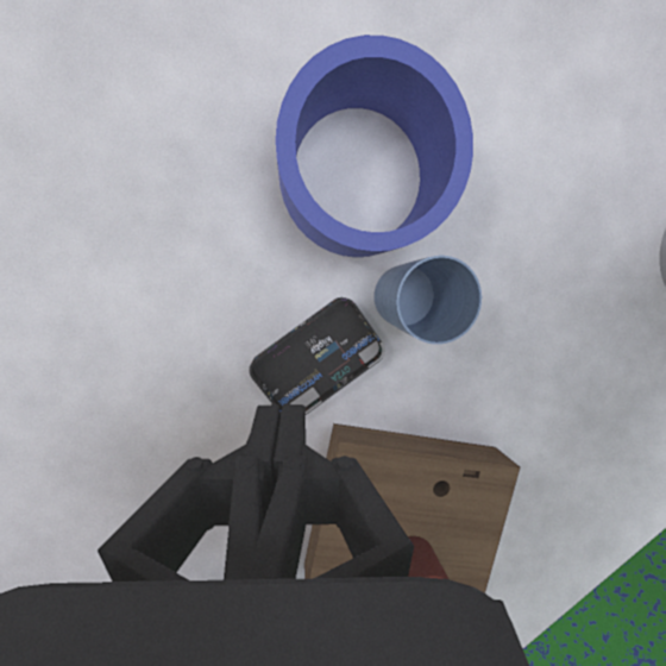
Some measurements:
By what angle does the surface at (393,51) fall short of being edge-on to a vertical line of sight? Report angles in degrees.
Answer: 89
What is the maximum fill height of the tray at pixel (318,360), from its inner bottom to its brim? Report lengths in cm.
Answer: 0.9
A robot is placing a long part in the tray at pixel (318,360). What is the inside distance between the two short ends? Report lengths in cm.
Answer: 7.3
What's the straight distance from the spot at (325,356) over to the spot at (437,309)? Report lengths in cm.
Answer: 7.4
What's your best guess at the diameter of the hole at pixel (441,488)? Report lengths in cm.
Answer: 1.1
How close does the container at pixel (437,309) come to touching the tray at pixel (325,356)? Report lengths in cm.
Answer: 0.9
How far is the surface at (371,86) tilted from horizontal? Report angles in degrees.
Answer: 90
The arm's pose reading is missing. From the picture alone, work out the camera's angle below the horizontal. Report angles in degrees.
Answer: 79
